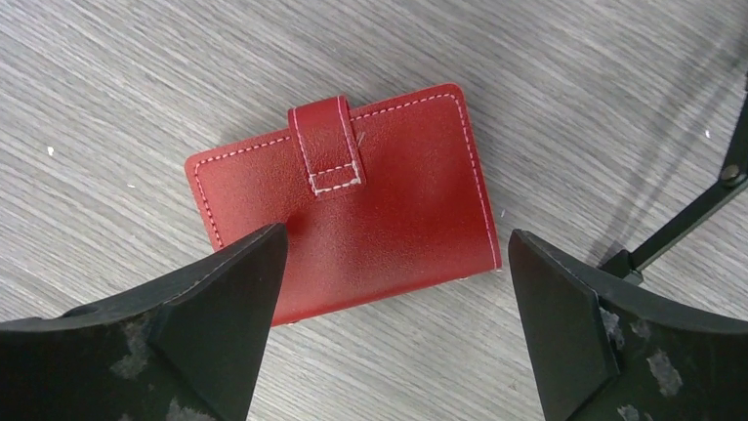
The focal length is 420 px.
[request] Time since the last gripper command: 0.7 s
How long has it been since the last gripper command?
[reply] 0.7 seconds
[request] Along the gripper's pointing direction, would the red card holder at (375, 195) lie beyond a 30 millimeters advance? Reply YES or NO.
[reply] NO
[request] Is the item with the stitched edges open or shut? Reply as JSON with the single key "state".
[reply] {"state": "shut"}
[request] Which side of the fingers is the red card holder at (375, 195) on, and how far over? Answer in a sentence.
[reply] It comes to 7 millimeters to the left.
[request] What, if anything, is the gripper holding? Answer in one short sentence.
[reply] The gripper is not holding anything.
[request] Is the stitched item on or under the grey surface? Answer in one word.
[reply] On
